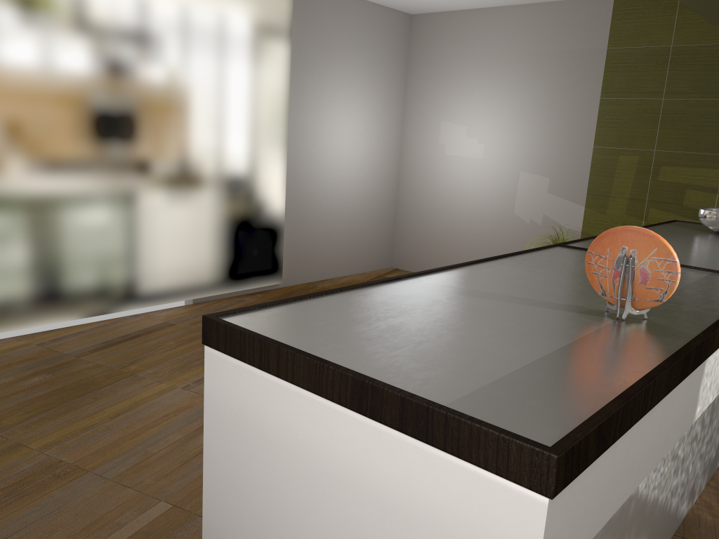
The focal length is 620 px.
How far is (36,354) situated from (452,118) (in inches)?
175

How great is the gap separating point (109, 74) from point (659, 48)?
4.26 meters

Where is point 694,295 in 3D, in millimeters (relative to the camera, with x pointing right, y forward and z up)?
(828, 1541, -63)

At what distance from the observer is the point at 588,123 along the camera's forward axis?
5526 millimetres

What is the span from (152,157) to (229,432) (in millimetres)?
3963

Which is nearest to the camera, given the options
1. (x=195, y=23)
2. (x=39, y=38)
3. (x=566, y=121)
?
(x=39, y=38)

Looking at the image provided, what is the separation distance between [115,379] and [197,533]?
1572mm

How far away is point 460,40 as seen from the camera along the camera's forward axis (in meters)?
6.27

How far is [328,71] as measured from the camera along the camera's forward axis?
19.3 feet

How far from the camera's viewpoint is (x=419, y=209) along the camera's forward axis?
6.84 metres

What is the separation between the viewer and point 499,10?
5.95 metres

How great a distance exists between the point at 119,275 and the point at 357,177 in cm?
272

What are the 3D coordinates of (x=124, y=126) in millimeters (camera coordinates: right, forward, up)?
(-1678, 4449, 1021)

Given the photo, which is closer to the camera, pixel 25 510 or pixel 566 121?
pixel 25 510

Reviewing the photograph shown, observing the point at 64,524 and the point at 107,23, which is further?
the point at 107,23

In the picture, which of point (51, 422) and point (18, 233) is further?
point (18, 233)

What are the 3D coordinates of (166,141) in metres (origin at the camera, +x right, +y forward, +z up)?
(-1.46, 4.72, 0.97)

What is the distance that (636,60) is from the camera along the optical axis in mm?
5202

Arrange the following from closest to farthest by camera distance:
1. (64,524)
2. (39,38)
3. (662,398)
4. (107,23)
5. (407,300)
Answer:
(662,398) < (407,300) < (64,524) < (39,38) < (107,23)

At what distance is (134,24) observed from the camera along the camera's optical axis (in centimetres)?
437

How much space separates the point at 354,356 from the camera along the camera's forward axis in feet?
3.15

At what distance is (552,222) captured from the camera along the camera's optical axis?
5855 millimetres

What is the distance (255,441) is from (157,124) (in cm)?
407
